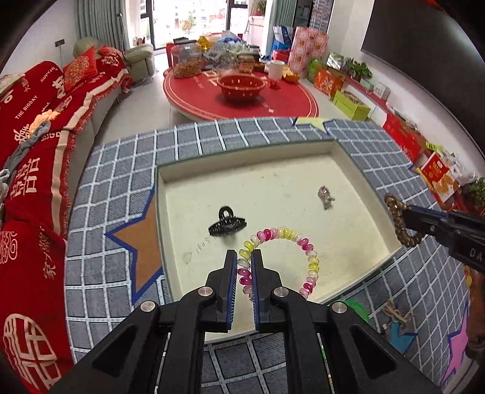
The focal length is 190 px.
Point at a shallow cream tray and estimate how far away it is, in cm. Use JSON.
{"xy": [252, 157], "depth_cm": 26.1}
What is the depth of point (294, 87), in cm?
76.1
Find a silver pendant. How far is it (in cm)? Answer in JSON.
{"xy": [326, 197], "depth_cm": 24.5}
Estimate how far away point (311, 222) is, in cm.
22.8
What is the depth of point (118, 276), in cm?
17.4
